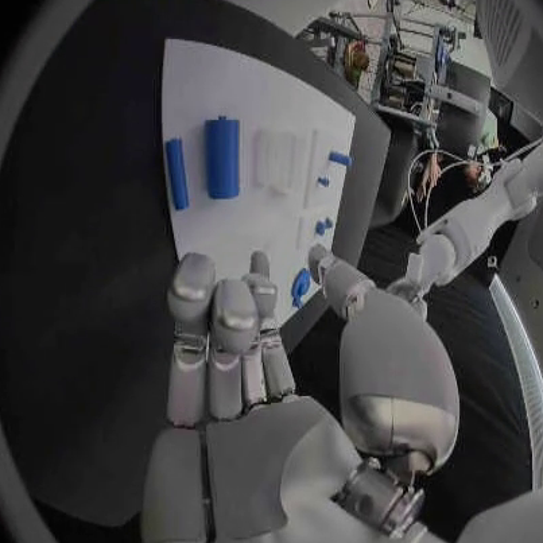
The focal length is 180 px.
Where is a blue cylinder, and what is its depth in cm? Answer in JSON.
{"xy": [221, 136], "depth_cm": 12.2}
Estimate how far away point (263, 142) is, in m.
0.180
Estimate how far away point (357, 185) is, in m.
0.472
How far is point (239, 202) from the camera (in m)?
0.194
